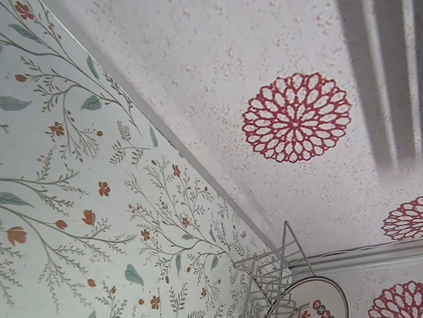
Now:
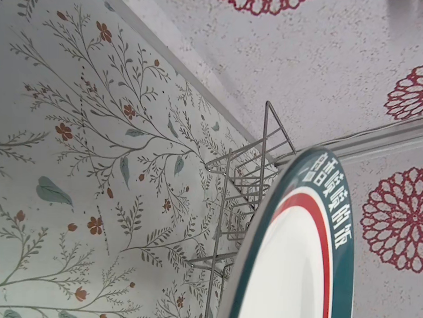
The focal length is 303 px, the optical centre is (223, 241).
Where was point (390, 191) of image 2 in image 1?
[392, 299]
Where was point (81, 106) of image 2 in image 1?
[157, 218]
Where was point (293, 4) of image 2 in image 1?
[306, 158]
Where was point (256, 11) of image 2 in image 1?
[280, 160]
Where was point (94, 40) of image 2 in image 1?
[169, 176]
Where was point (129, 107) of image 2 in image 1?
[185, 219]
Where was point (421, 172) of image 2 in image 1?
[418, 285]
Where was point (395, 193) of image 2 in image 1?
[397, 302]
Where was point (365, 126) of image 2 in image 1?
[367, 242]
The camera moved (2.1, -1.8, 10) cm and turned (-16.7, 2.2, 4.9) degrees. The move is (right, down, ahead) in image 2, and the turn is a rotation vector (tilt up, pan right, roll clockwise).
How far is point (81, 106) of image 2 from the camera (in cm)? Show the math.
In image 1: (157, 218)
Lens distortion: small, but non-square pixels can throw off triangulation
Depth ≈ 28.8 cm
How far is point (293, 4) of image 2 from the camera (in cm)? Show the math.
In image 1: (306, 158)
Lens distortion: small, but non-square pixels can throw off triangulation
Depth ≈ 39.6 cm
